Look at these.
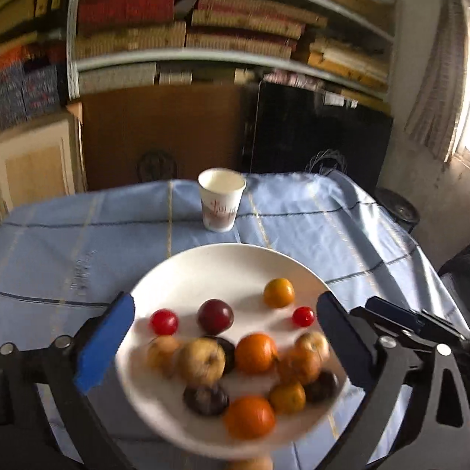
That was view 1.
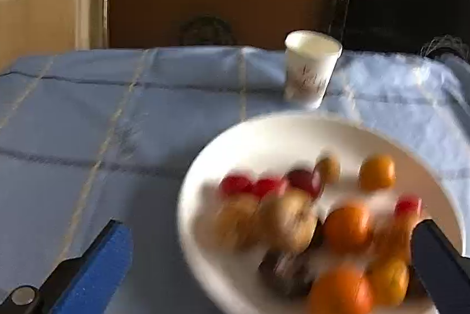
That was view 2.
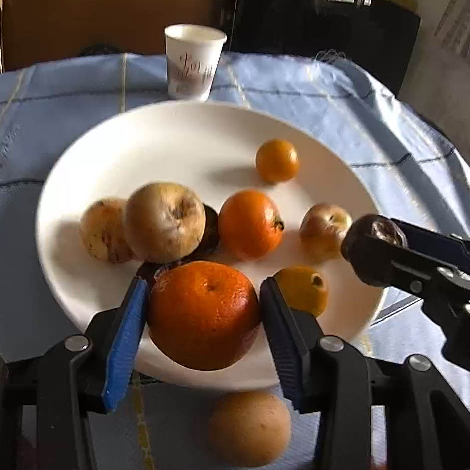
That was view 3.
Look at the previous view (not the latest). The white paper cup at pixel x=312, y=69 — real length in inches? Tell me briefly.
Approximately 4.0 inches.
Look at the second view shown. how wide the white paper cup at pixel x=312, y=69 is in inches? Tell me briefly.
Roughly 2.5 inches.
